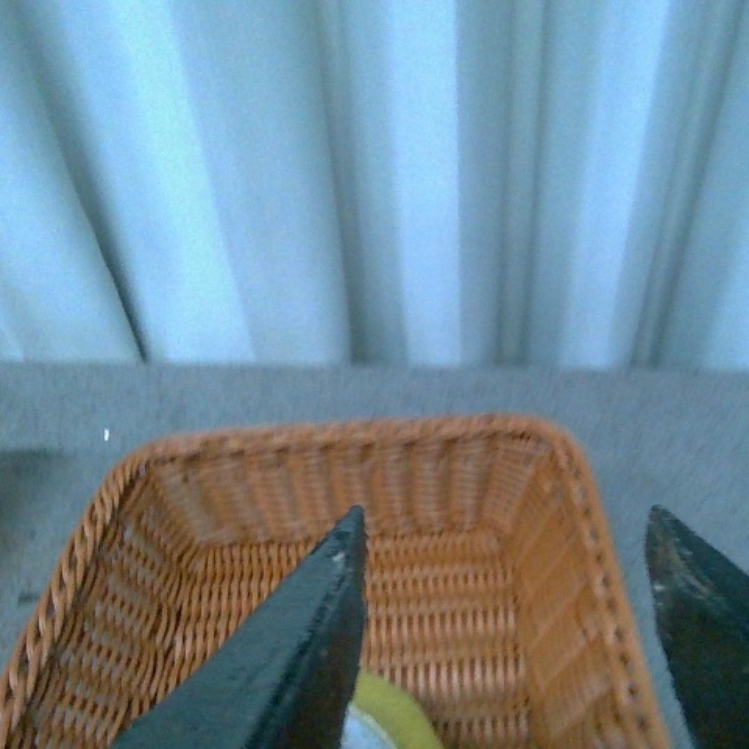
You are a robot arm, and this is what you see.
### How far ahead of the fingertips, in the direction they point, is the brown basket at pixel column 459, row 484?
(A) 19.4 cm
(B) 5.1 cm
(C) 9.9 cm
A

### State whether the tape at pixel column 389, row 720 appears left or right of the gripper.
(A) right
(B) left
B

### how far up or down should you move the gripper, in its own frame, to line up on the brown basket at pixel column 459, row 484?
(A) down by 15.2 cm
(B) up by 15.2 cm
A

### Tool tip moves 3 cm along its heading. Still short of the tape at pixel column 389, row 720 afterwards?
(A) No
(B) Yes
B

